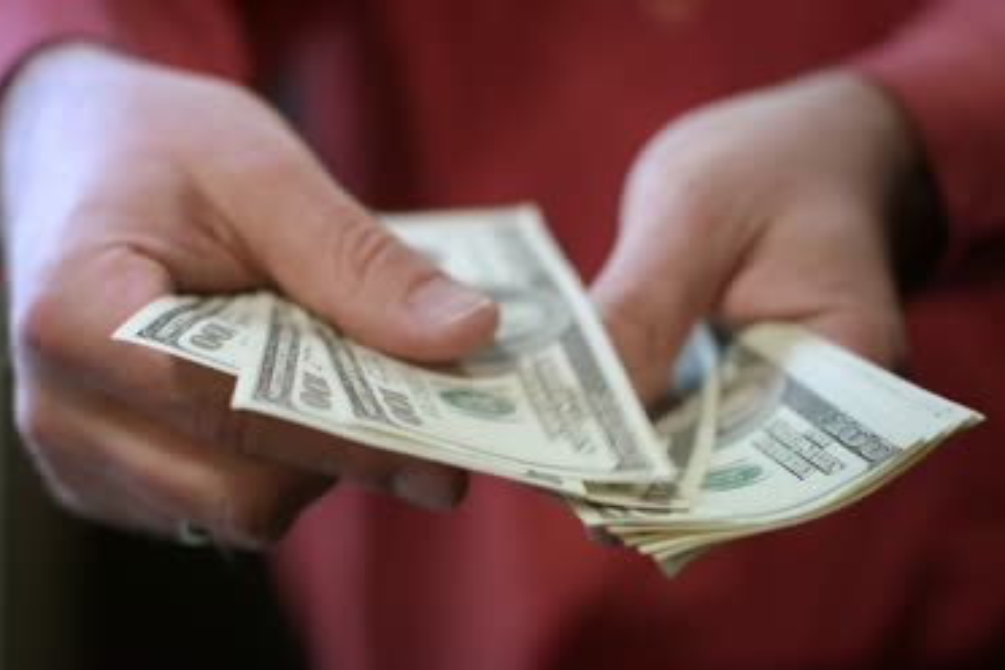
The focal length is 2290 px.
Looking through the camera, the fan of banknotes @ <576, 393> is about 25.6 inches away.
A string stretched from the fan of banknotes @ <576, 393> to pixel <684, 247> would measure 2.2 inches.
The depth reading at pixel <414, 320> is 24.9 inches.
